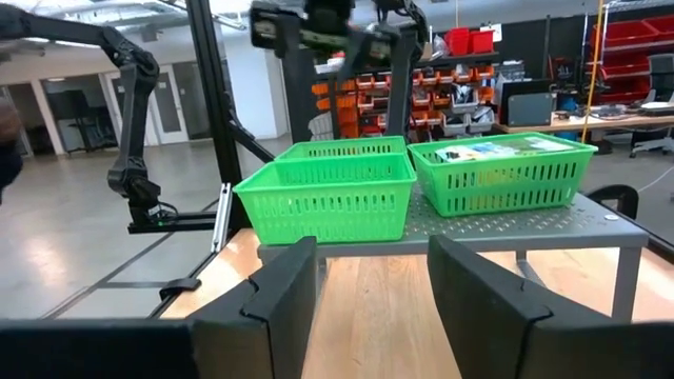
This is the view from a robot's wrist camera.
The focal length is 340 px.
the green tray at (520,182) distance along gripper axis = 0.197 metres
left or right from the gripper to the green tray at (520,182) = right
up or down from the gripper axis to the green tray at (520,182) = down
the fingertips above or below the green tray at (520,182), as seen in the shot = below
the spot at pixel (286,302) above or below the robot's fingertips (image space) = below
